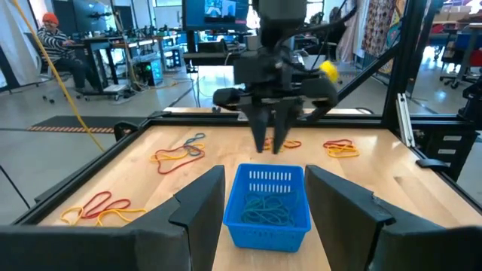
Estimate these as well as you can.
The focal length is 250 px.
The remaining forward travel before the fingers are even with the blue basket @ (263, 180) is 295 mm.
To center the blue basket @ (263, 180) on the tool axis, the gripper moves 27 mm to the right and 168 mm down.
